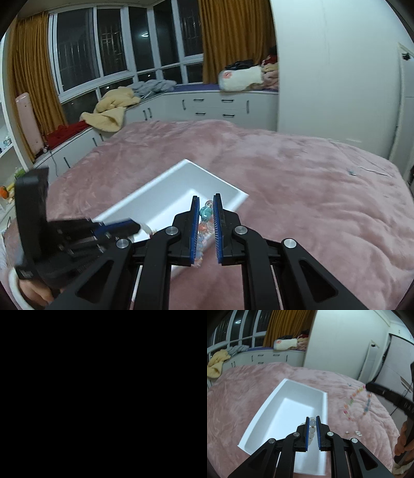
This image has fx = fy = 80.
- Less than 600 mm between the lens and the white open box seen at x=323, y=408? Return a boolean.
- True
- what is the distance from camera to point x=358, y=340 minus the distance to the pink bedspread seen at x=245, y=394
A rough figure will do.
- 655 mm.
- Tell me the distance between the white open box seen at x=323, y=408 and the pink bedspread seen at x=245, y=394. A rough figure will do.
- 375 mm.
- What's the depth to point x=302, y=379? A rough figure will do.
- 528 mm.
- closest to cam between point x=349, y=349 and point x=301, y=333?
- Point x=349, y=349.
